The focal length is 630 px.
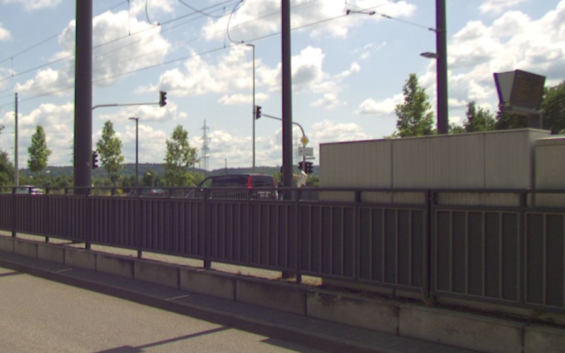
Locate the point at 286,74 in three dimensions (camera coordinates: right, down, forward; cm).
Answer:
(3, -106, 682)

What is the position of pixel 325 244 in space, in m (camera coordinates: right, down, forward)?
(0.39, 0.65, 6.24)

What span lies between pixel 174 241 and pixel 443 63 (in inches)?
517

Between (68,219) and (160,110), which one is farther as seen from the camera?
(160,110)

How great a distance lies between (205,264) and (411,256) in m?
3.07

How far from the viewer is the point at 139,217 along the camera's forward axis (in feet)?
27.3

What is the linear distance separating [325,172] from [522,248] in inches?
74.7

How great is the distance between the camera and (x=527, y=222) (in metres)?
4.97

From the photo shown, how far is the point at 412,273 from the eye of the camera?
18.4ft

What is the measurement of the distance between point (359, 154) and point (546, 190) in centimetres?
165

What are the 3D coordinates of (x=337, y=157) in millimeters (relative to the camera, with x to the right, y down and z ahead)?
(495, -181, 6225)

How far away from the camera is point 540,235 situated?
4966 millimetres

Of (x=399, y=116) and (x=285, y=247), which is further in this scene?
(x=399, y=116)

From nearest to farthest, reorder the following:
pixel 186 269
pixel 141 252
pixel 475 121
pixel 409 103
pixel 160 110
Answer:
pixel 186 269 < pixel 141 252 < pixel 160 110 < pixel 409 103 < pixel 475 121

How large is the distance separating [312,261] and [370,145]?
4.11 feet

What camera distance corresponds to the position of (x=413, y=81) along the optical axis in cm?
4176

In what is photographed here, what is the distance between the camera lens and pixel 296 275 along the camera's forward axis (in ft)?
20.9

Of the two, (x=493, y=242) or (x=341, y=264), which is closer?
(x=493, y=242)

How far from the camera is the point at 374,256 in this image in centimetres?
585

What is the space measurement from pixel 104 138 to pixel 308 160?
93.2ft

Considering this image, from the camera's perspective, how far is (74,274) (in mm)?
8837

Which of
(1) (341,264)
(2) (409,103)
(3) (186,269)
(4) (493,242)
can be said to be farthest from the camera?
(2) (409,103)

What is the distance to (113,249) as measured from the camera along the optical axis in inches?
343
